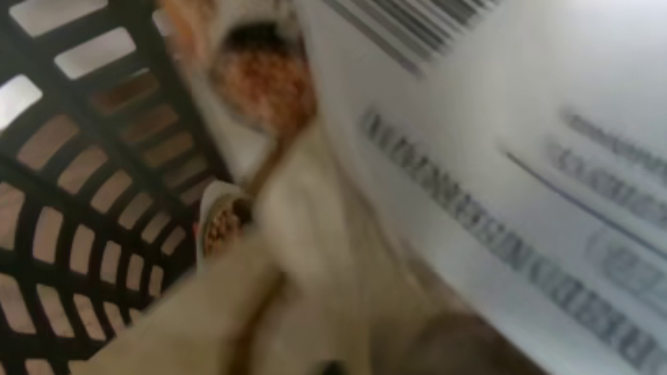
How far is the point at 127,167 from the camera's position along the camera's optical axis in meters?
0.244

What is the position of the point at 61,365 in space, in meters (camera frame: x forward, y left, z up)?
(0.201, 0.096, -0.064)

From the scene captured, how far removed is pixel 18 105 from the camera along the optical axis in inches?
7.62

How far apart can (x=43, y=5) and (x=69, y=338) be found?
118 millimetres

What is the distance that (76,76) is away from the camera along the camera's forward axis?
7.85 inches

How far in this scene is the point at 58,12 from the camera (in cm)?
17.9

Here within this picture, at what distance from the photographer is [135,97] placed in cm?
22.0

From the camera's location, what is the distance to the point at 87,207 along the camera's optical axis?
0.797ft

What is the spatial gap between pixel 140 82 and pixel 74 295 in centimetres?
8.9

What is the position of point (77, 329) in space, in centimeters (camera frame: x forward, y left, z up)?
(22.0, 9.8, -5.6)

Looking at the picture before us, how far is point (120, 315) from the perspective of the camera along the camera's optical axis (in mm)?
254

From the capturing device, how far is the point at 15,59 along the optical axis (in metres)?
0.182

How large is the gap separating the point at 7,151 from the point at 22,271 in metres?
0.042

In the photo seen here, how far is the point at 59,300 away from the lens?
216 mm

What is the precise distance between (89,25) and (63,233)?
0.088 m

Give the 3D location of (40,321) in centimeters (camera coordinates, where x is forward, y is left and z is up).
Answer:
(20.0, 10.2, -4.8)
